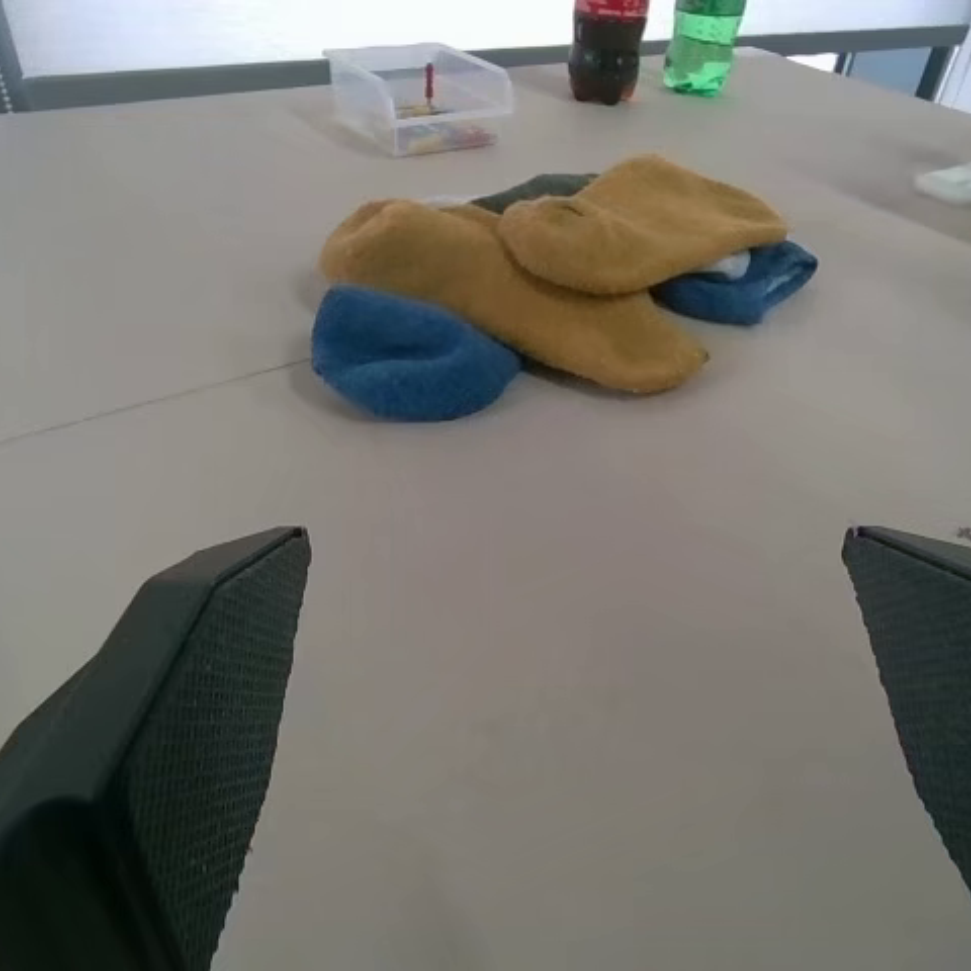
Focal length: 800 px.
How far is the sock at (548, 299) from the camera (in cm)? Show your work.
Real size ≈ 16.9 cm
Edge pixels: (347, 220), (703, 361)
Size in the image = sqrt((703 - 347)^2 + (361 - 220)^2) = 383 px
Distance from the camera = focal length * real size / size in the image = 800 * 16.9 / 383 = 35.3 cm
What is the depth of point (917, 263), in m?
0.445
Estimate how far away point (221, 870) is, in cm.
7.3
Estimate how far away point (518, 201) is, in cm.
35.0
